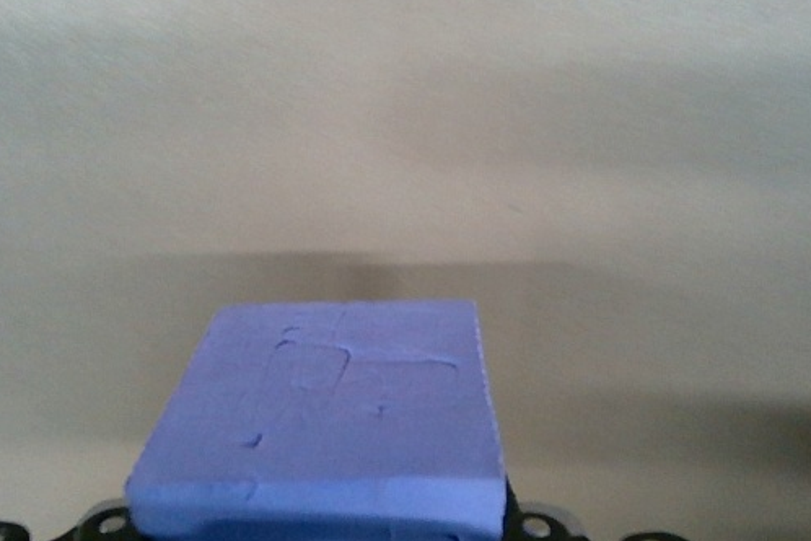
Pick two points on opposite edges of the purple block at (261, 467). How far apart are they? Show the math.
Actual size: about 6.1 cm
Endpoints: (133, 470), (501, 462)
Size in pixels = sqrt((501 - 133)^2 + (470 - 462)^2) = 368 px
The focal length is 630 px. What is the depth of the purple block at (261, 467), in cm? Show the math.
Distance = focal length * actual size / size in pixels = 630 * 6.1 / 368 = 10.4 cm
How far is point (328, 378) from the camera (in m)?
0.13
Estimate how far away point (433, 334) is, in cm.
14.2
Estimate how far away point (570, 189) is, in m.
0.19
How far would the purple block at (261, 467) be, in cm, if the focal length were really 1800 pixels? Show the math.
Distance = focal length * actual size / size in pixels = 1800 * 6.1 / 368 = 29.8 cm
